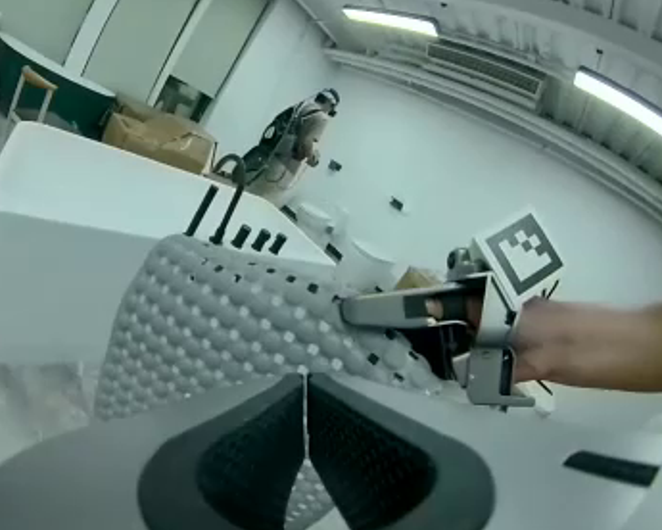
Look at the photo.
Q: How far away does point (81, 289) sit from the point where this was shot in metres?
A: about 0.66 meters
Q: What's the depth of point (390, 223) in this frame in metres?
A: about 3.57 meters
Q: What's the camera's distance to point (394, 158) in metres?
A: about 3.59 meters
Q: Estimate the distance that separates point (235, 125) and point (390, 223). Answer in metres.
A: about 2.49 meters
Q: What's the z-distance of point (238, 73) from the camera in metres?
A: about 3.17 meters
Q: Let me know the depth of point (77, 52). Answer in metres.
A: about 1.81 meters
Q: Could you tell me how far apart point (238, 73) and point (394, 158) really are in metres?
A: about 2.31 meters
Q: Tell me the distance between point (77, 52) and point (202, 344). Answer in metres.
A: about 3.54 meters
